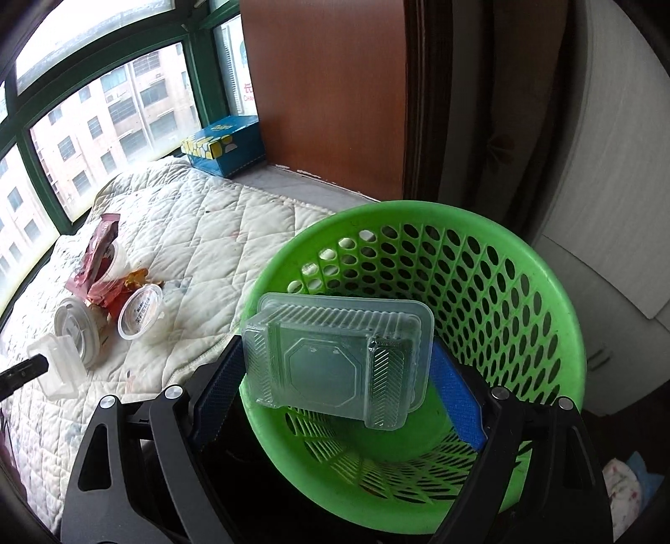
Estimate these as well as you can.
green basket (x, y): 557,293
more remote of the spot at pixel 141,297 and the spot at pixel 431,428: The spot at pixel 431,428.
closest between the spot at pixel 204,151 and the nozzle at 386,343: Not visible.
